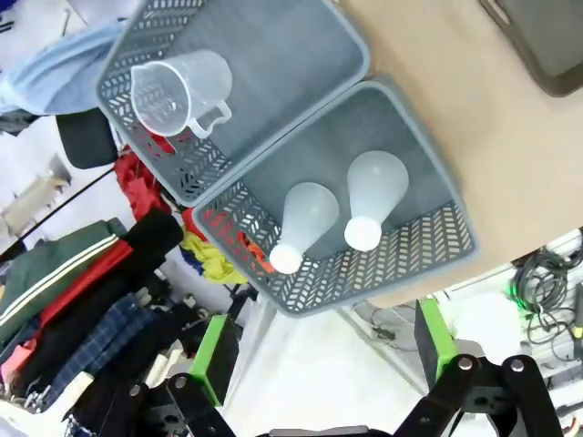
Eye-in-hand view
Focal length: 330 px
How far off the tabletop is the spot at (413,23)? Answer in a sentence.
Its height is 0.0 centimeters.
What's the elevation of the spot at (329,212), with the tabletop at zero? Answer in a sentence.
It's 4.3 centimeters up.
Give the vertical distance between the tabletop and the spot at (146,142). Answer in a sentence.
Its height is 11.5 centimeters.
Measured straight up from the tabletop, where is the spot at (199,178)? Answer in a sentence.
Its height is 8.7 centimeters.
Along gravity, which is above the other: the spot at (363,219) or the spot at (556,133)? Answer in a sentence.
The spot at (363,219) is higher.
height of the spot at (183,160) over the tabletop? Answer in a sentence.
Its height is 8.6 centimeters.
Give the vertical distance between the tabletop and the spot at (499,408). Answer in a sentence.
Its height is 37.4 centimeters.
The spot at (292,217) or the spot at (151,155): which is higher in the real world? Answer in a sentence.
The spot at (151,155) is higher.
